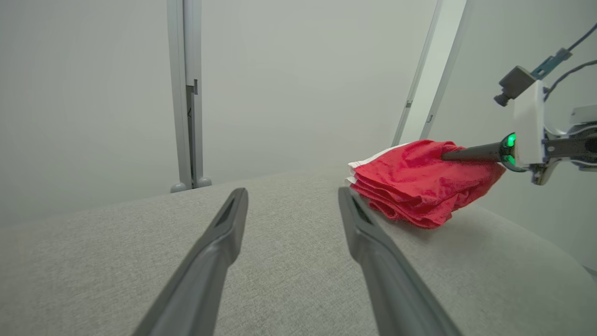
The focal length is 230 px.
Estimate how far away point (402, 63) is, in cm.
100.9
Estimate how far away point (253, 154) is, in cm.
71.5
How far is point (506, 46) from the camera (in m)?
0.752
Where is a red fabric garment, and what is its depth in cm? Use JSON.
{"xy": [417, 187], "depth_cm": 32.5}
